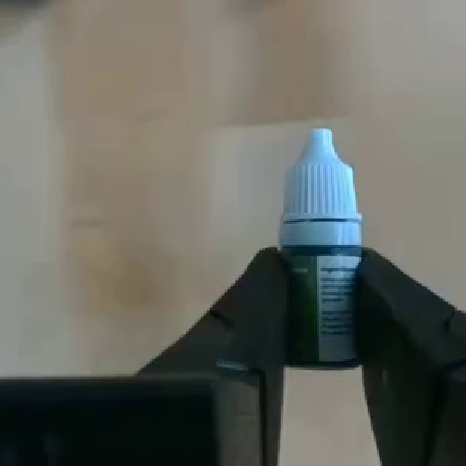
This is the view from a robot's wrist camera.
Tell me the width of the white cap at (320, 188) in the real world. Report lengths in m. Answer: roughly 0.014 metres
